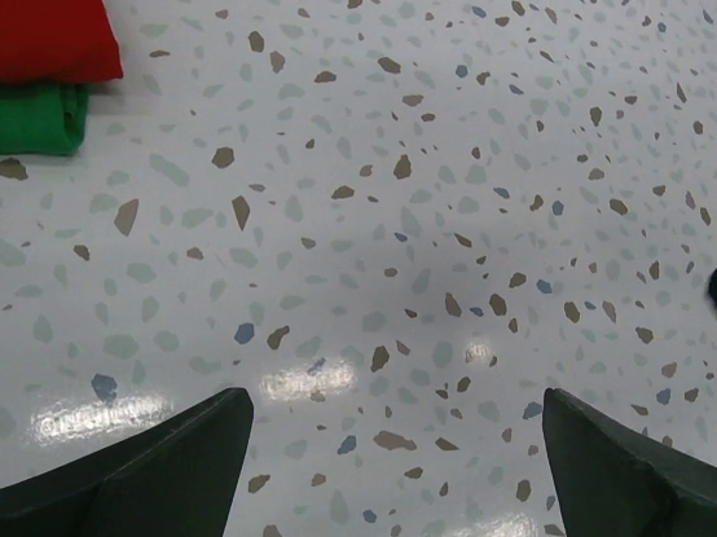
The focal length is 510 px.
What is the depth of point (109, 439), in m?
0.30
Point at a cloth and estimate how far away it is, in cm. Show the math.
Location: (42, 113)
Opposite edges: (44, 83), (44, 153)
Apparent span = 153 - 83 = 70 px
Real span ~ 4.3 cm
Depth = focal length * real span / apparent span = 510 * 4.3 / 70 = 31.3 cm
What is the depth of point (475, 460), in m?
0.37
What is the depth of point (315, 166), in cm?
39.3
